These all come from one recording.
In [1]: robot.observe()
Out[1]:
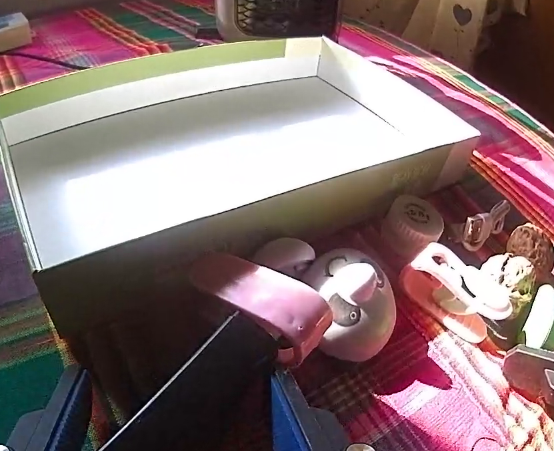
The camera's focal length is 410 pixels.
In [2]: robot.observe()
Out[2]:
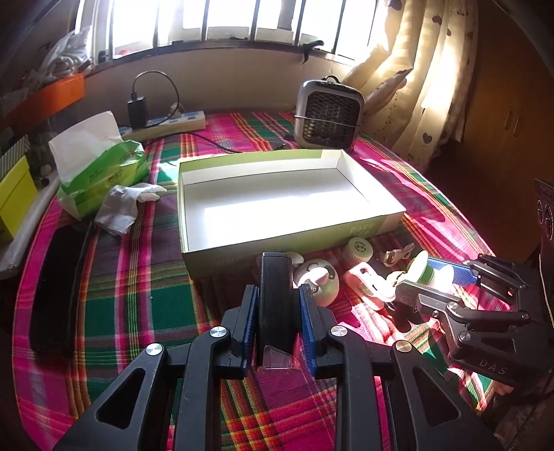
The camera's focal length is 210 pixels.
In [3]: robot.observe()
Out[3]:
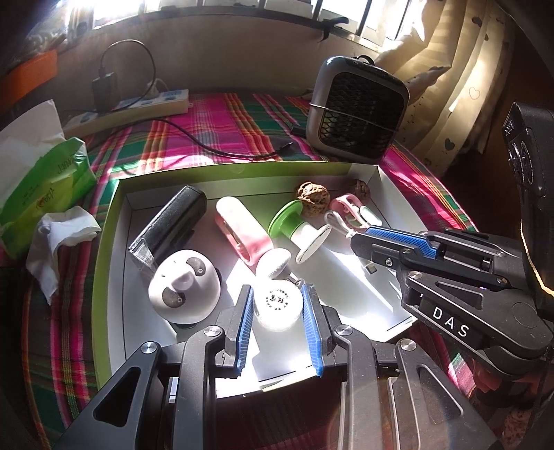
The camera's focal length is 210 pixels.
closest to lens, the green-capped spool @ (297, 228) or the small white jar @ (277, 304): The small white jar.
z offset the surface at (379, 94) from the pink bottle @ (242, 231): 5.3 centimetres.
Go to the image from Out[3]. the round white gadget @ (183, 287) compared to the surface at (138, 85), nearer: The round white gadget @ (183, 287).
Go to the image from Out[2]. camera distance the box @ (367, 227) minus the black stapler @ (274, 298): 10.7 centimetres.
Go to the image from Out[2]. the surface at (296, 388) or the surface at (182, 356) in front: The surface at (182, 356).
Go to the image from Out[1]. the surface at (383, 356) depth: 14.6 centimetres.
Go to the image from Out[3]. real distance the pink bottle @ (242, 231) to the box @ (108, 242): 8.7 centimetres.
